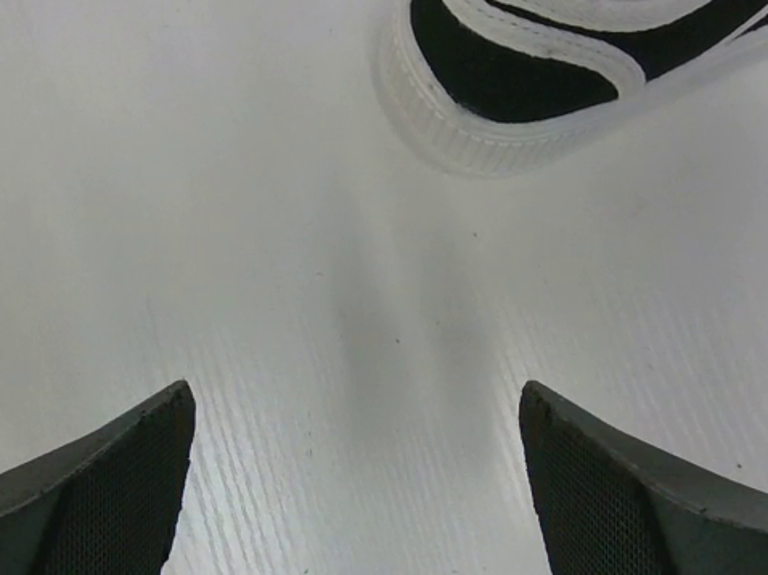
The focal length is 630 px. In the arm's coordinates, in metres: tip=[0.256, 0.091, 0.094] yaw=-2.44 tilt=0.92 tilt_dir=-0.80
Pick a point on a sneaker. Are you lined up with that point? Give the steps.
Sneaker: at (505, 63)
Going straight down, the gripper lands at: (376, 378)
Gap right in the image ≈ 0.039 m
Gap up in the image ≈ 0.086 m
Image right, in the arm's axes = (cos(yaw), sin(yaw)) = (cos(-2.44), sin(-2.44)) = (-0.764, -0.645)
Image up, in the arm's axes = (-sin(yaw), cos(yaw)) = (0.645, -0.764)
Move = gap right * image right + gap up * image up = 0.039 * (-0.764, -0.645) + 0.086 * (0.645, -0.764) = (0.026, -0.091) m
New position = tip + move = (0.256, 0.091) + (0.026, -0.091) = (0.282, 0.000) m
Distance to move = sqrt(0.026^2 + (-0.091)^2) = 0.095 m
Lined up (within 0.02 m)? 0.095 >= 0.02, so no
